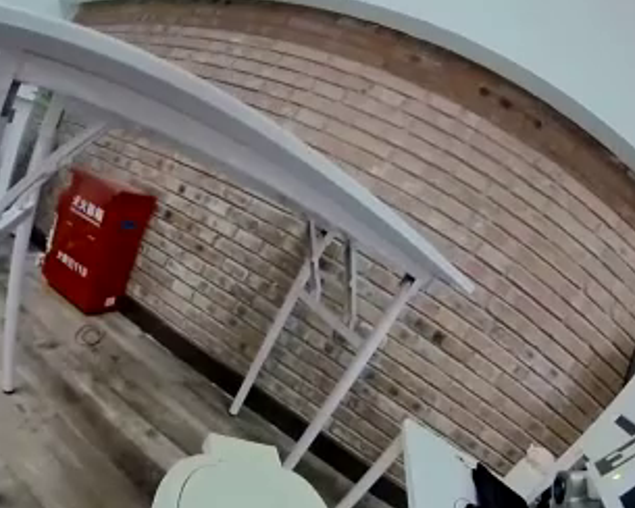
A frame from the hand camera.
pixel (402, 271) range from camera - 100.0 centimeters
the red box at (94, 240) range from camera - 108.8 centimeters
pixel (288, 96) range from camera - 115.6 centimeters
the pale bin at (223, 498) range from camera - 25.2 centimeters
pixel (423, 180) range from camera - 101.6 centimeters
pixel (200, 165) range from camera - 121.8 centimeters
